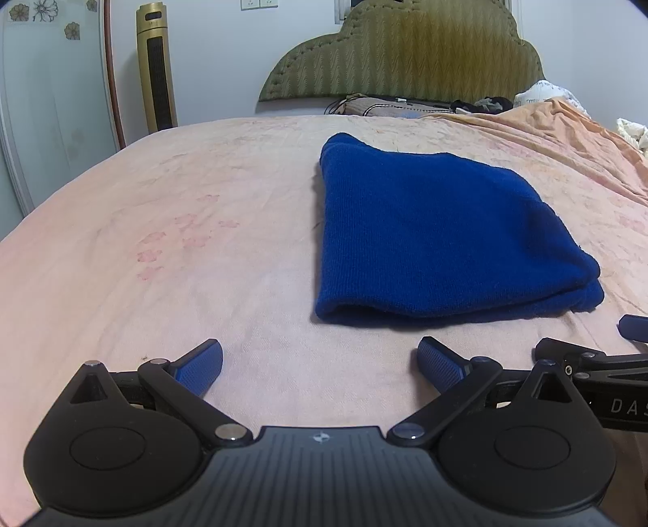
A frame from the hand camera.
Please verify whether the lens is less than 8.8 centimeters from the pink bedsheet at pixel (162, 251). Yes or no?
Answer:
No.
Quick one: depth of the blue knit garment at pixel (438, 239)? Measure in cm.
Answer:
18.4 centimeters.
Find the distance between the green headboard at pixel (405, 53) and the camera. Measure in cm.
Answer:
120.3 centimeters.
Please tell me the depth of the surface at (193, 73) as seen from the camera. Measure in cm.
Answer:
111.2 centimeters.
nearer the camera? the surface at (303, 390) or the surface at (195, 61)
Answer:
The surface at (303, 390).
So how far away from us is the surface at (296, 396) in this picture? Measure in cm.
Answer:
12.6 centimeters.
